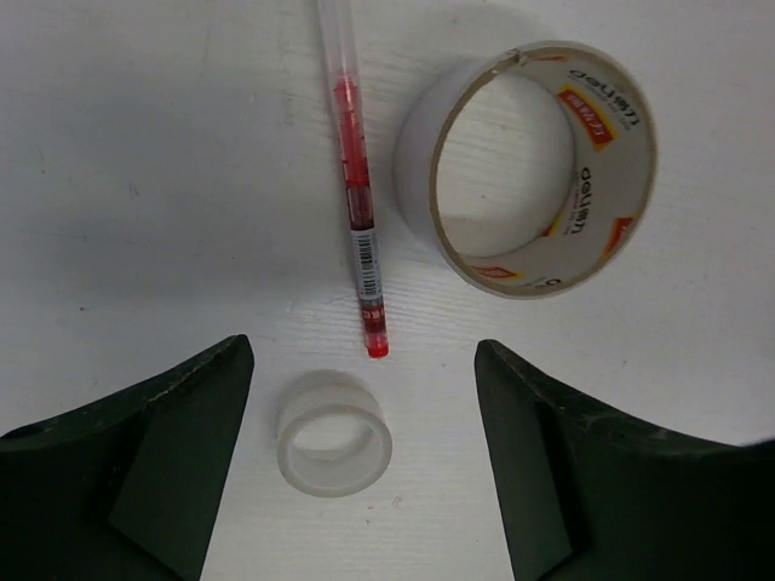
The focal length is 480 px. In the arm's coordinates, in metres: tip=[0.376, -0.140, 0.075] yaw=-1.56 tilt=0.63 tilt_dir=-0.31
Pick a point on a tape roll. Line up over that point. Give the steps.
Tape roll: at (603, 103)
Going straight down, the gripper lands at: (336, 296)
Gap right in the picture ≈ 0.092 m
Gap up in the picture ≈ 0.076 m
Picture right, in the arm's axes = (cos(yaw), sin(yaw)) = (cos(-1.56), sin(-1.56)) = (0.011, -1.000)
Picture up, in the arm's axes = (-sin(yaw), cos(yaw)) = (1.000, 0.011)
Move = gap right × picture right + gap up × picture up = 0.092 × (0.011, -1.000) + 0.076 × (1.000, 0.011) = (0.077, -0.091) m
New position = tip + move = (0.376, -0.140) + (0.077, -0.091) = (0.453, -0.231) m
Distance to move = √(0.077² + (-0.091)²) = 0.119 m
Lined up before the move (within 0.02 m)? 0.119 ≥ 0.02, so no
